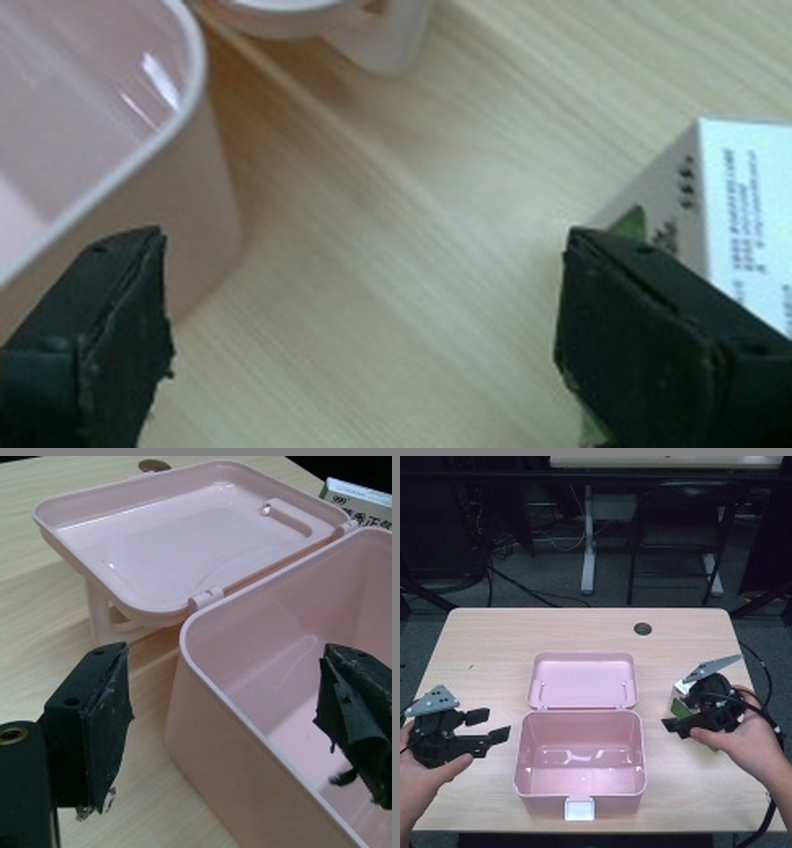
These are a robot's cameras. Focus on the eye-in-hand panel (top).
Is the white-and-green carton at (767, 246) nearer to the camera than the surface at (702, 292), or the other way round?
the surface at (702, 292)
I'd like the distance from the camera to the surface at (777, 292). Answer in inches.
roughly 7.2 inches
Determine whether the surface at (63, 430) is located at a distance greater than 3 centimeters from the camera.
yes
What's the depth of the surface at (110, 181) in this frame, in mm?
roughly 140 millimeters
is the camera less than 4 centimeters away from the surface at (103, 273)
no
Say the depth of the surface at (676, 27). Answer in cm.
roughly 32.1 centimeters
